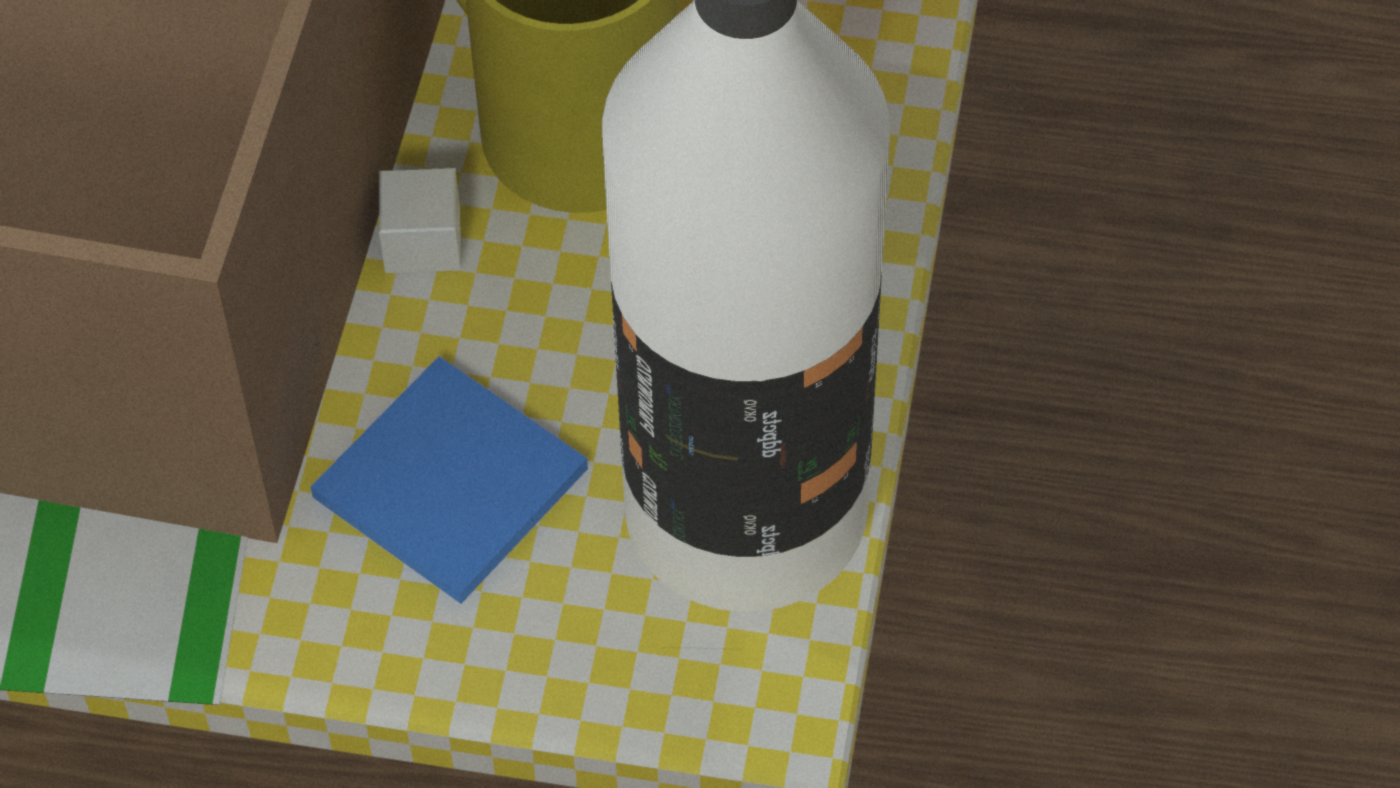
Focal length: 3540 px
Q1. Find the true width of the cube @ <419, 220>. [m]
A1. 0.03

